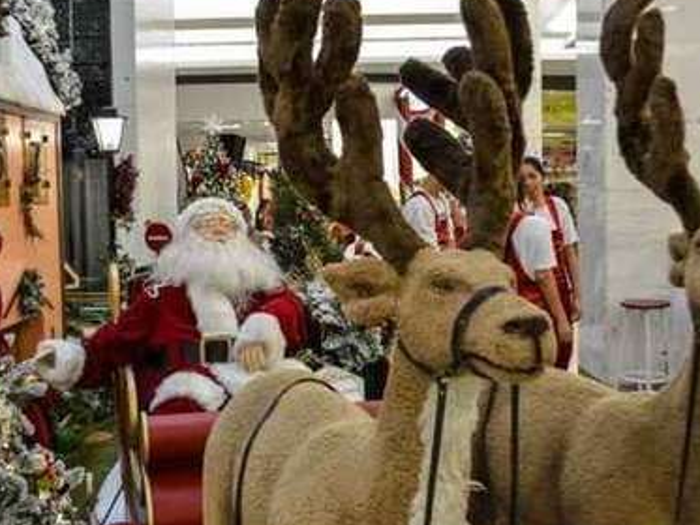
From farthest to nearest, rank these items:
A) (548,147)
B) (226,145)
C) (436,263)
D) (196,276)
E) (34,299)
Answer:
1. (548,147)
2. (226,145)
3. (34,299)
4. (196,276)
5. (436,263)

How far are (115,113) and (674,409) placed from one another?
7.03 metres

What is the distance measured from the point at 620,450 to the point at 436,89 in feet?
3.10

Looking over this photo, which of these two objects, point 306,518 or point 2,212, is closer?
point 306,518

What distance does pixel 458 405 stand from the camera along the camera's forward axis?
6.83ft

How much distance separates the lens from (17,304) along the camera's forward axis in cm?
710

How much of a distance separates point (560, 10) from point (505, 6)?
12.9 metres

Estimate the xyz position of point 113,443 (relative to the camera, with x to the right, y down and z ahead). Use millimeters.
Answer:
(-1507, 1154, 7014)

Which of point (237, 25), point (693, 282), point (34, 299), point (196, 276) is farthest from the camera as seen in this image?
point (237, 25)

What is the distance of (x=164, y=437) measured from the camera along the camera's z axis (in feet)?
11.9

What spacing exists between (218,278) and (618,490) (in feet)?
7.15

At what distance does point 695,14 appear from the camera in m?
7.43

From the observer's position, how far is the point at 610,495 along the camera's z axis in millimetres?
2586

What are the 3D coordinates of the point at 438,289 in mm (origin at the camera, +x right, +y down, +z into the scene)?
(159, 49, 2038)

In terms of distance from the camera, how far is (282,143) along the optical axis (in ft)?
7.08

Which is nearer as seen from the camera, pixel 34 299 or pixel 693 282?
pixel 693 282

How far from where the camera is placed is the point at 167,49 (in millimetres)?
14467

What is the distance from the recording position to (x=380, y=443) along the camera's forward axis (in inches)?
84.2

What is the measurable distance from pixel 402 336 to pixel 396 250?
18 centimetres

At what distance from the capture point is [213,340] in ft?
14.4

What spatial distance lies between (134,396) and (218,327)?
0.58m

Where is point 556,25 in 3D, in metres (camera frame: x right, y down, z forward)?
(3.07, -3.54, 16.73)

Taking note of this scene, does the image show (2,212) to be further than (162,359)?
Yes
